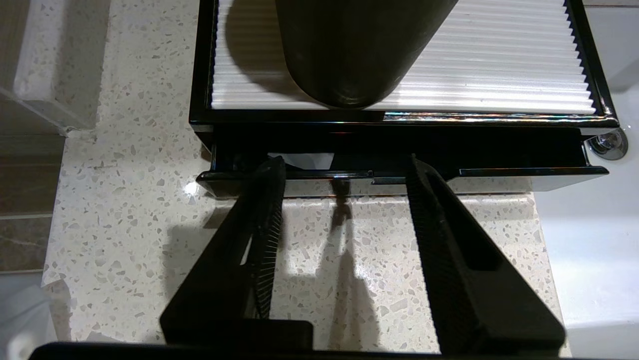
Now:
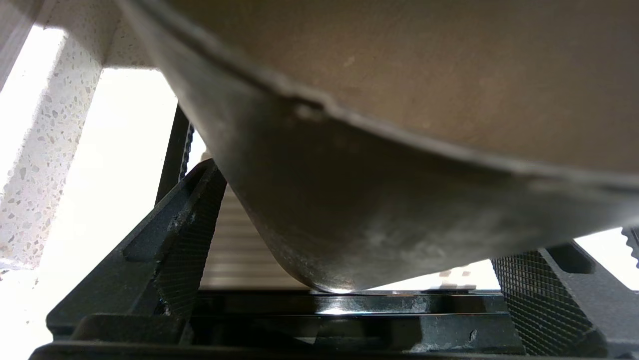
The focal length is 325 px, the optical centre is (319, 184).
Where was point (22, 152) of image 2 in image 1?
[67, 22]
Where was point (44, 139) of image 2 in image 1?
[81, 15]
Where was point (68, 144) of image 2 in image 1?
[100, 25]
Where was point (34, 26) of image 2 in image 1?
out of view
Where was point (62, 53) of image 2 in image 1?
out of view
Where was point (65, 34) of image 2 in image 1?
out of view
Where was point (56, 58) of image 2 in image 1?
out of view
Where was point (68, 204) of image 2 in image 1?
[108, 78]
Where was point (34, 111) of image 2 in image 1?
out of view
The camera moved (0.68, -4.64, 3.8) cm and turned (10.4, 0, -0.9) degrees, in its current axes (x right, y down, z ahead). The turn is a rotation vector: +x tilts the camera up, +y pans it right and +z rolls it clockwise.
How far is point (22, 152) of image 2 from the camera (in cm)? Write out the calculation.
In image 1: (67, 22)
Lens distortion: small
Without the rotation = (67, 22) rotated by (-10.4, 0, 0.9) degrees = (86, 87)
Shift in y = 87 − 152 = -65 px
Pixels from centre = 87 − 184 = -97 px
Depth = (focal length × move down − pixels from centre × move ahead) ÷ shift = (325 × (-4.64) − (-97) × 3.8) ÷ (-65) = (-1508 − (-368.6)) ÷ (-65) = -1139.4 ÷ (-65) = 17.5 cm
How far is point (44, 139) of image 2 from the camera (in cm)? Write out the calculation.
In image 1: (81, 15)
Lens distortion: small
Without the rotation = (81, 15) rotated by (-10.4, 0, 0.9) degrees = (100, 81)
Shift in y = 81 − 139 = -58 px
Pixels from centre = 81 − 184 = -103 px
Depth = (focal length × move down − pixels from centre × move ahead) ÷ shift = (325 × (-4.64) − (-103) × 3.8) ÷ (-58) = (-1508 − (-391.4)) ÷ (-58) = -1116.6 ÷ (-58) = 19.3 cm
